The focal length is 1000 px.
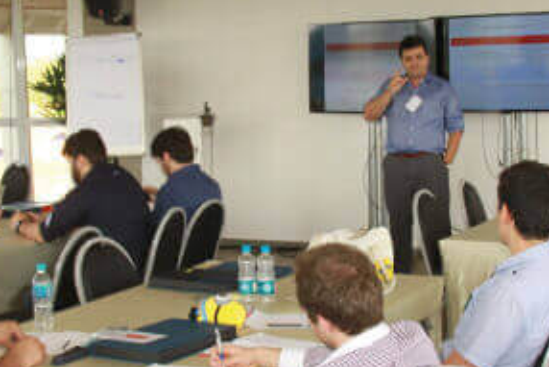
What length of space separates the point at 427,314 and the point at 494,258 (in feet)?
2.78

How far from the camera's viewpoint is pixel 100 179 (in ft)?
15.5

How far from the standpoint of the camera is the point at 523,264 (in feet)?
8.88

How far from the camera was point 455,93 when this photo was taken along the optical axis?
7380 millimetres

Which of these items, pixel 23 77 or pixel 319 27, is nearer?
pixel 319 27

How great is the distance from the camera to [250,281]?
3.43m

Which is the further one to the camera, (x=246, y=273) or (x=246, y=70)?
(x=246, y=70)

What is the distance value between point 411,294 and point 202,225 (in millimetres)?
1638

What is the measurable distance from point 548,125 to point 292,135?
2.26m

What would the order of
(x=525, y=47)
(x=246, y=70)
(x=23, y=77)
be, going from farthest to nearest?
(x=23, y=77) > (x=246, y=70) > (x=525, y=47)

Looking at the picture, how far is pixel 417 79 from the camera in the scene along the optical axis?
6833 millimetres

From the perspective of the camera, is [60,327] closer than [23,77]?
Yes

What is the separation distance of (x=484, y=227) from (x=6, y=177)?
384 cm

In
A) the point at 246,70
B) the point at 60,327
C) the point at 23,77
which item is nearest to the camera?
the point at 60,327

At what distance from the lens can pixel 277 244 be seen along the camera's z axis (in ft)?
29.4

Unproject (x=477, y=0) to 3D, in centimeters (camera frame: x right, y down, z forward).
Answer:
(160, -144, 791)

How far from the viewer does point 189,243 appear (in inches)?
192

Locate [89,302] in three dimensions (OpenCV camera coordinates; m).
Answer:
(-0.65, 0.42, 3.51)

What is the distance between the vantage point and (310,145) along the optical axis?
8.75 meters

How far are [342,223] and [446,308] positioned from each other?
400cm

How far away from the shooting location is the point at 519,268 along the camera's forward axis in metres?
2.70

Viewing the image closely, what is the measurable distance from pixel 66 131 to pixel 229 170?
2.15 metres

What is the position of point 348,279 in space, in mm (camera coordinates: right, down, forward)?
(163, 212, 2183)
